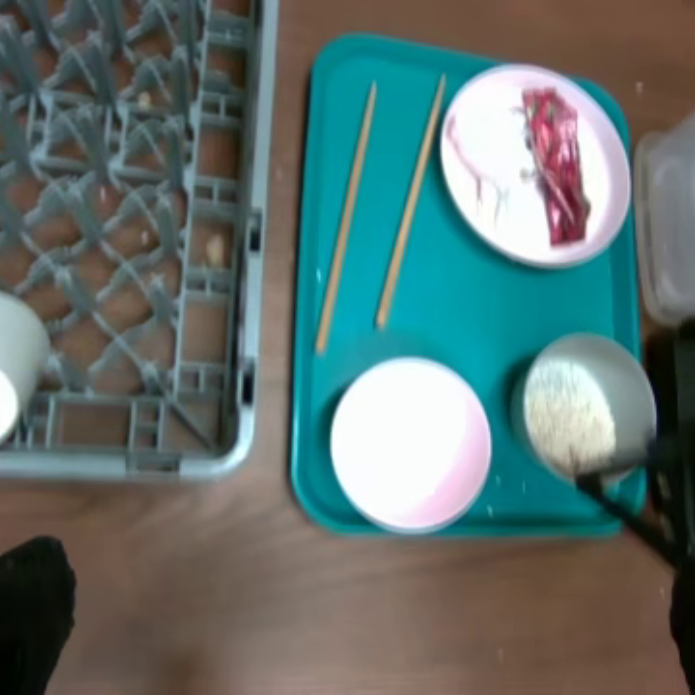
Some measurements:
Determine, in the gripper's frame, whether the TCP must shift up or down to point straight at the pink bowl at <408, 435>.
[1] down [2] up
1
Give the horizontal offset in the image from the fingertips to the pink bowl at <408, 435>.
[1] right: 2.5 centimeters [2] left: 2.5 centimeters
1
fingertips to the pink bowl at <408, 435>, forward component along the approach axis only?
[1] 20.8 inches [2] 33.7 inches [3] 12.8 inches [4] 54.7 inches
3
